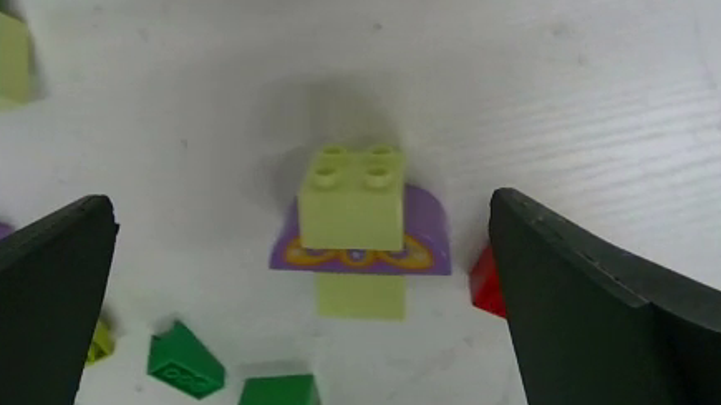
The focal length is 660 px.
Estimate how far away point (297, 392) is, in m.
0.277
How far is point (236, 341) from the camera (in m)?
0.286
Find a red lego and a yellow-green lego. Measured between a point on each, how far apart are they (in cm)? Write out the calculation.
Red lego: at (488, 297), depth ≈ 24.1 cm
Yellow-green lego: at (350, 198), depth ≈ 19.7 cm
Offset in the image plane ≈ 6.7 cm
Depth offset = 24.1 − 19.7 = 4.4 cm
Distance = √(offset in the image plane² + depth offset²) = √(6.7² + 4.4²) = 8.0 cm
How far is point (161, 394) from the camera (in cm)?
30.4
